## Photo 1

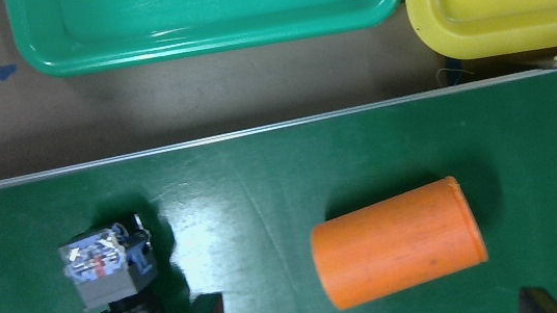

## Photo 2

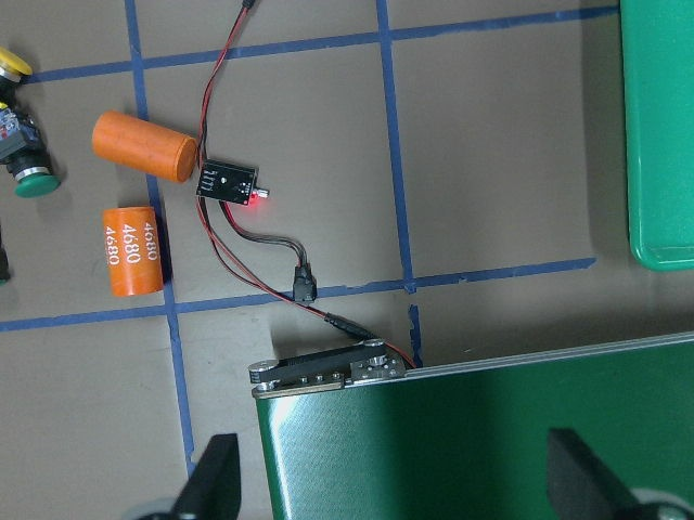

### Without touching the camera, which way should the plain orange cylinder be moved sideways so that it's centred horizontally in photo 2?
right

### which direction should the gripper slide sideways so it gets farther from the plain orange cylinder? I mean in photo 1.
left

